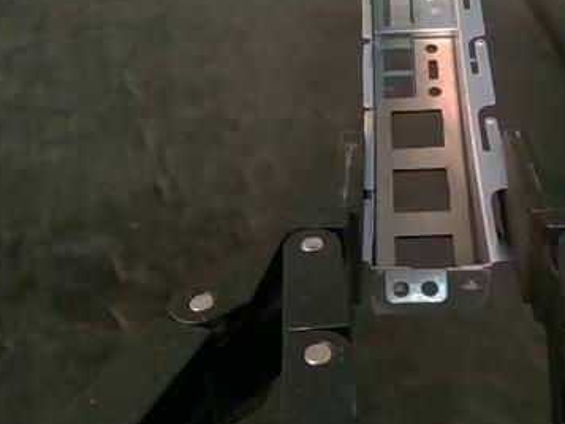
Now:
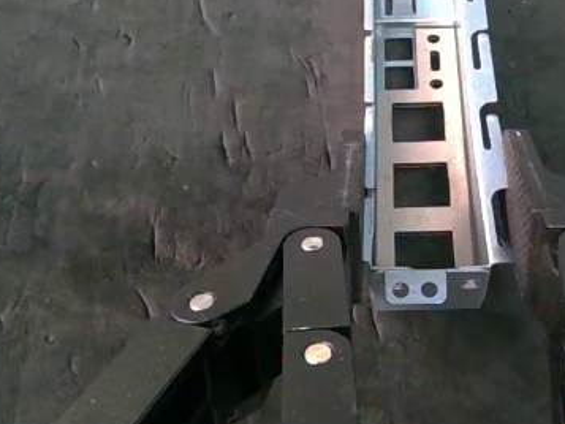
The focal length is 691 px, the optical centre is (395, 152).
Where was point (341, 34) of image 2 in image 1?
[244, 84]
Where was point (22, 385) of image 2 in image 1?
[32, 390]
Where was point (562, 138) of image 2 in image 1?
hidden
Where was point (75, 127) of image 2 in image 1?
[38, 190]
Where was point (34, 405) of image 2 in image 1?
[43, 404]
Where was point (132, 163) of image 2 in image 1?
[89, 212]
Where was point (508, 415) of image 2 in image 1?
[412, 360]
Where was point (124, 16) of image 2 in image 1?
[63, 95]
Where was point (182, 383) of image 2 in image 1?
on the gripper
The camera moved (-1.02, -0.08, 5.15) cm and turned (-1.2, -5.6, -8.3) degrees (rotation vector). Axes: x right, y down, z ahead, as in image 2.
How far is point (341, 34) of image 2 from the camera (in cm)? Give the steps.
Match in image 1: (244, 84)
Lens distortion: small
Corrected for the turn = (244, 84) rotated by (1.2, 5.6, 8.3) degrees = (325, 55)
Disparity in y = 55 − 34 = 21 px
Pixels from centre = 55 − 152 = -97 px
Depth = (focal length × move down − pixels from centre × move ahead) ÷ disparity = (691 × (-0.08) − (-97) × 5.15) ÷ 21 = (-55.28 − (-499.55)) ÷ 21 = 444.27 ÷ 21 = 21.2 cm
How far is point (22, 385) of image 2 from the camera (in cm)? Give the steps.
Match in image 1: (32, 390)
Lens distortion: small
Corrected for the turn = (32, 390) rotated by (1.2, 5.6, 8.3) degrees = (89, 316)
Disparity in y = 316 − 385 = -69 px
Pixels from centre = 316 − 152 = 164 px
Depth = (focal length × move down − pixels from centre × move ahead) ÷ disparity = (691 × (-0.08) − 164 × 5.15) ÷ (-69) = (-55.28 − 844.6) ÷ (-69) = -899.88 ÷ (-69) = 13.0 cm
